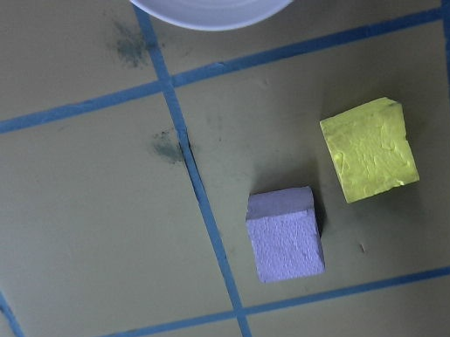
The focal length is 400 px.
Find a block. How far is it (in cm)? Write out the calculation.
Position in the image: (370, 150)
Endpoints: (357, 106), (385, 190)
Size in pixels = √((385 - 357)² + (190 - 106)²) = 89 px
Real size ≈ 7.4 cm
Depth = focal length × real size / size in pixels = 400 × 7.4 / 89 = 33.3 cm
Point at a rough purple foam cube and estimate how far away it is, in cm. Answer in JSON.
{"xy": [282, 229], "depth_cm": 32.5}
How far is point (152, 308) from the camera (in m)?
0.425
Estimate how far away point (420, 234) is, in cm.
39.4
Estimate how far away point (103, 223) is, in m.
0.392
